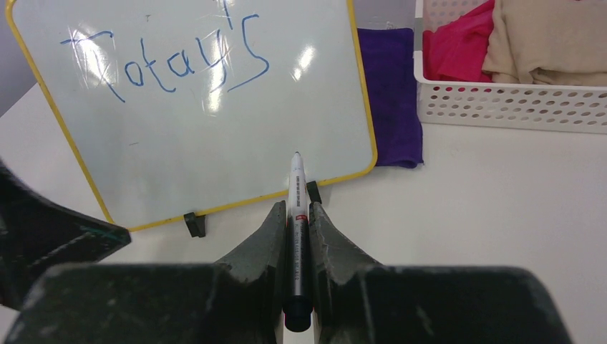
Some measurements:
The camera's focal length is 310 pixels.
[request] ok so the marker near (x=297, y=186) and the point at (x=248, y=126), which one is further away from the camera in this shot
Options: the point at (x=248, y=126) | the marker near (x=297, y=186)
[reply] the point at (x=248, y=126)
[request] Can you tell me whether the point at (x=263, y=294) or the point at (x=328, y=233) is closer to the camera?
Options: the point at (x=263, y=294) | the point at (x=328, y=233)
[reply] the point at (x=263, y=294)
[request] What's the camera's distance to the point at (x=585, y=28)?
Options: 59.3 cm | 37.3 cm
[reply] 37.3 cm
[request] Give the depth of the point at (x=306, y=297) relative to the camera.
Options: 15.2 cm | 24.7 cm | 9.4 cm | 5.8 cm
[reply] 9.4 cm
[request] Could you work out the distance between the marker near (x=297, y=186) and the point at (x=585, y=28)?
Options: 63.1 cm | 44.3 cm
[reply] 44.3 cm
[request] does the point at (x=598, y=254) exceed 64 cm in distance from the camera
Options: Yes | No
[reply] No
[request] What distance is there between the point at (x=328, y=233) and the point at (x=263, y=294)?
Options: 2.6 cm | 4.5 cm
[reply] 4.5 cm
